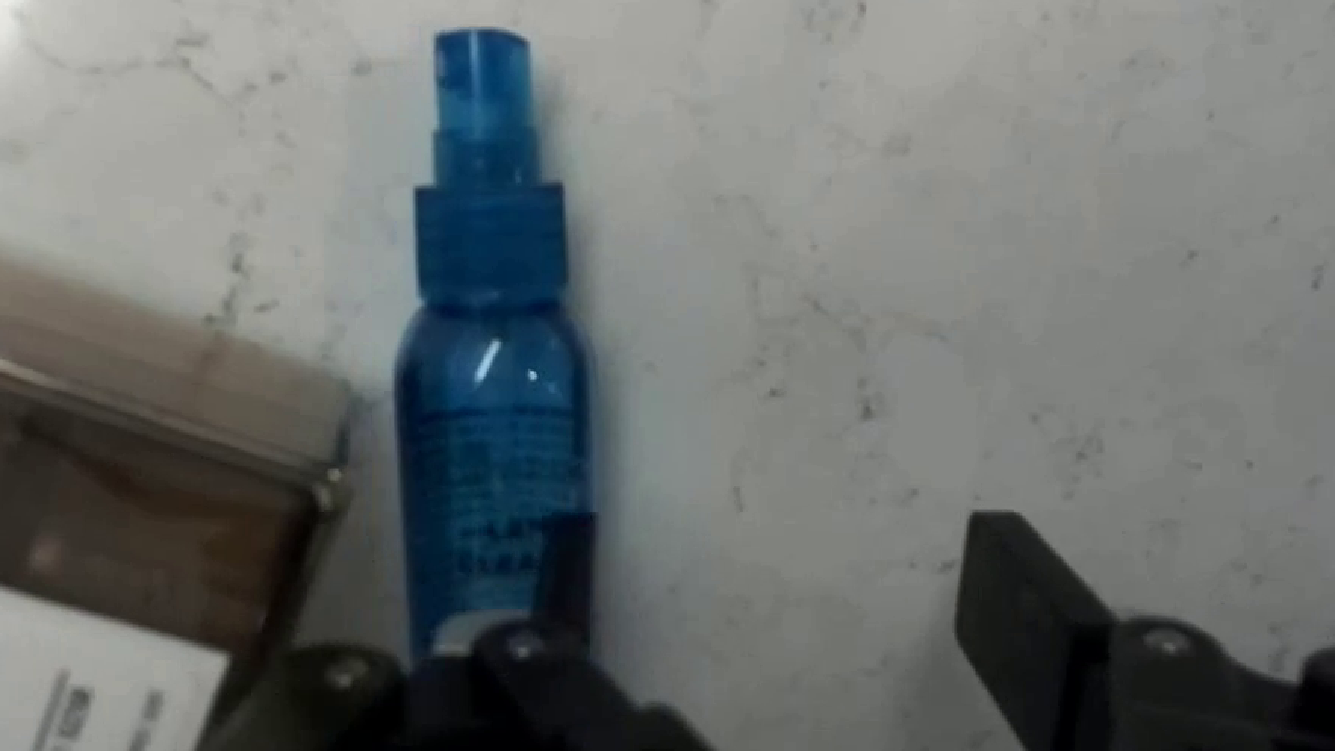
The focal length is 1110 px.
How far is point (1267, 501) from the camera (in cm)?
22.3
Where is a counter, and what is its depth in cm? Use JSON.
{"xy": [1111, 286], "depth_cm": 20.5}
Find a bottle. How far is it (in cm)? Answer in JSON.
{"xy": [494, 406], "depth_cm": 16.5}
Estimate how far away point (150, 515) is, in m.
0.12
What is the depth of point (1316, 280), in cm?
21.1
